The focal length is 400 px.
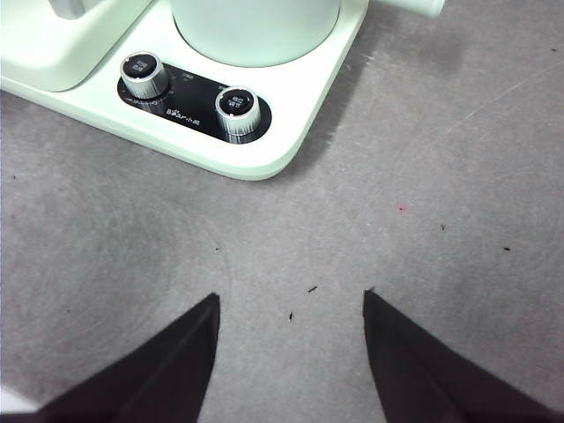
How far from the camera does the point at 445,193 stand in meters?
0.352

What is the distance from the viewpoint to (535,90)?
39.9 centimetres

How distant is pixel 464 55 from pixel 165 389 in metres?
0.446

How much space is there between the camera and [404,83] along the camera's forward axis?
40.5 centimetres

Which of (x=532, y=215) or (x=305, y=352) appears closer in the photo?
(x=305, y=352)

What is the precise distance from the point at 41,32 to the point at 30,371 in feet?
0.855

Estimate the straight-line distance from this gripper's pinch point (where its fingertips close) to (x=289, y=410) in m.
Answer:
0.192

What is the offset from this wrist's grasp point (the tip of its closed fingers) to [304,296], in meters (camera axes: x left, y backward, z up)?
(-0.011, -0.190, -0.039)

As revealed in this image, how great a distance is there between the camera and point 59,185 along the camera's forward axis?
0.356 meters

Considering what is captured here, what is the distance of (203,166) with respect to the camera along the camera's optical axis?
327 millimetres

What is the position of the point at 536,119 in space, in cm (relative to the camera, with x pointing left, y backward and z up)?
(-23.8, -38.4, 8.8)

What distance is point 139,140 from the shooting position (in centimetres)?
33.4

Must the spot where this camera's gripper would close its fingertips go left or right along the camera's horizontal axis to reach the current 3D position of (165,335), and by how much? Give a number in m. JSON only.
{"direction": "left", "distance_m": 0.030}

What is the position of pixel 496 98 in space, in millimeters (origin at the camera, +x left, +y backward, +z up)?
(-205, -396, 111)

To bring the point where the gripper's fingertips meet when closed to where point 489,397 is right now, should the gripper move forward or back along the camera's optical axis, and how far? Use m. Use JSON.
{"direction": "back", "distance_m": 0.054}

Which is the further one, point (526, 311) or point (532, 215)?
point (532, 215)

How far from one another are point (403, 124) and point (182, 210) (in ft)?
0.727

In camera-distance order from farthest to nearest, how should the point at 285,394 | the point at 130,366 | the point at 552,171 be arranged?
the point at 552,171
the point at 285,394
the point at 130,366

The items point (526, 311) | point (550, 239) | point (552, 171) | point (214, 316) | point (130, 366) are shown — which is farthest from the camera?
point (552, 171)

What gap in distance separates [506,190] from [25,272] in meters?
0.411

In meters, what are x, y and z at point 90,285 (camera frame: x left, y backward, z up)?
(0.158, -0.317, -0.060)

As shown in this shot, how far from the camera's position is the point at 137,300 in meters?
0.312

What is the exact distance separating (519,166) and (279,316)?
0.835 feet

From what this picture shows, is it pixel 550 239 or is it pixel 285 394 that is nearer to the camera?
pixel 285 394

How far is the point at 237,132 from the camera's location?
1.011 ft

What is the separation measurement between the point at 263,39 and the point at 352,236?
17.6cm

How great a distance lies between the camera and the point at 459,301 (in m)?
0.311
